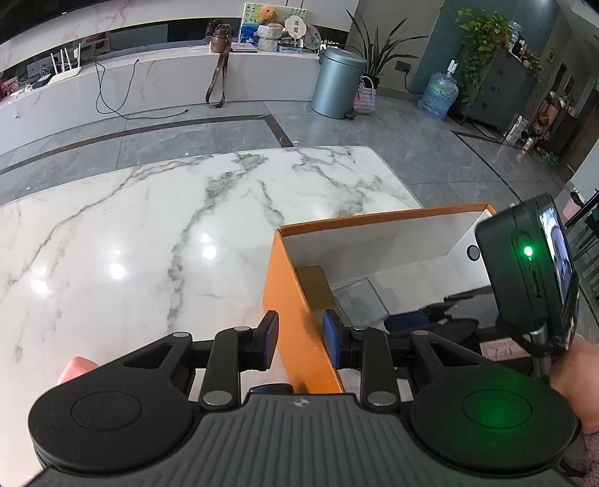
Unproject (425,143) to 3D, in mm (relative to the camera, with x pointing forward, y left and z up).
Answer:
(1616, -821, 706)

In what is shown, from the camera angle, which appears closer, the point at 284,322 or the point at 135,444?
the point at 135,444

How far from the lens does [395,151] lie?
141.9 cm

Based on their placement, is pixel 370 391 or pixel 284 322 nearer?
pixel 370 391

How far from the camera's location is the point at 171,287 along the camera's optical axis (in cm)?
27.9

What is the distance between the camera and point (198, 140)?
3.706 feet

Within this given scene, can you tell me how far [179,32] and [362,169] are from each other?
1.552 meters

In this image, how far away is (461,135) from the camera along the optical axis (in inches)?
77.47

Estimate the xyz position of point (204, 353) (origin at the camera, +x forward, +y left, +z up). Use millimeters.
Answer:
(91, 34, -36)

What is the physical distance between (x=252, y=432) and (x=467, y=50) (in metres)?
2.833

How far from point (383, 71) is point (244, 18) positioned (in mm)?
1195

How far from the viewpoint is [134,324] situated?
0.798 ft

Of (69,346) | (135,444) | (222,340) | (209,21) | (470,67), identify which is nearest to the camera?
(135,444)

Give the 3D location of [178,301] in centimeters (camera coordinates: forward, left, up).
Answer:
(27.2, 12.8, -5.2)

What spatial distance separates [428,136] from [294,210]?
5.814 feet

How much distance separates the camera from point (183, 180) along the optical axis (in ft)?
1.249

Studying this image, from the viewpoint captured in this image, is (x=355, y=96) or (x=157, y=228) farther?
(x=355, y=96)

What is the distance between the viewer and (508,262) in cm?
9.9

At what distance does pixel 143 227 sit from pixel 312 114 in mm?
1426

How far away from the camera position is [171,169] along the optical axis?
1.284 feet

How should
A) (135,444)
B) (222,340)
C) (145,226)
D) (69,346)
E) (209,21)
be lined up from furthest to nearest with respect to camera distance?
1. (209,21)
2. (145,226)
3. (69,346)
4. (222,340)
5. (135,444)

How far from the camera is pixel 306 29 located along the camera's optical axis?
1.346 metres

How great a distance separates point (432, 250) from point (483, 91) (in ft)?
8.558
